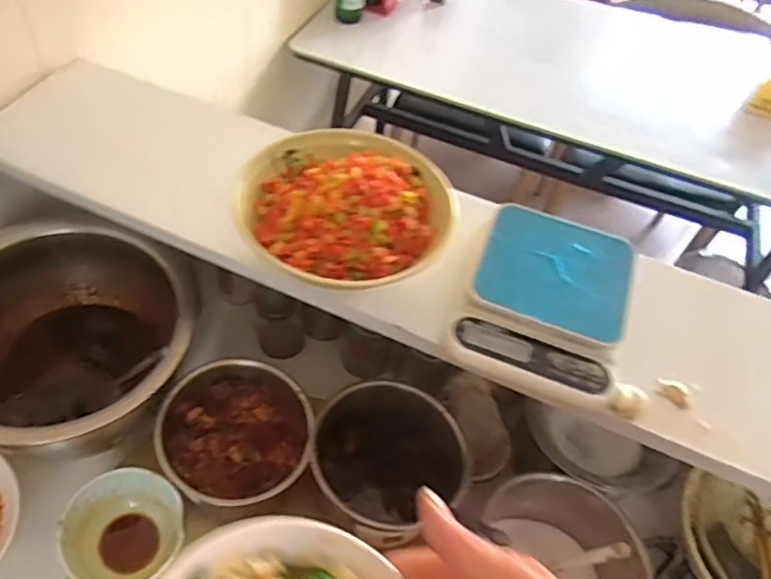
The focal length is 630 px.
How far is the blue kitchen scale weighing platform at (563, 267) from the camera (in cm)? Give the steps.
Opposite edges: (482, 250), (630, 298)
Actual span ≈ 14.3 cm
Apparent span = √((630 − 482)² + (298 − 250)²) = 156 px
Distance from the camera = focal length × actual span / apparent span = 630 × 14.3 / 156 = 57.8 cm
